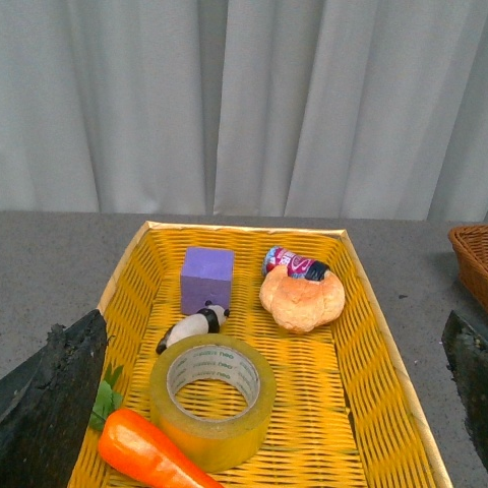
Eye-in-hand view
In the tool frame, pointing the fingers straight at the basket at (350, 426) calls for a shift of 10.0 cm right and 26.7 cm down.
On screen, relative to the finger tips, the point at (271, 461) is lower.
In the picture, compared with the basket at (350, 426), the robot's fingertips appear higher.
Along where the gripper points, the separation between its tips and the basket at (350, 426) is 16.7 cm.
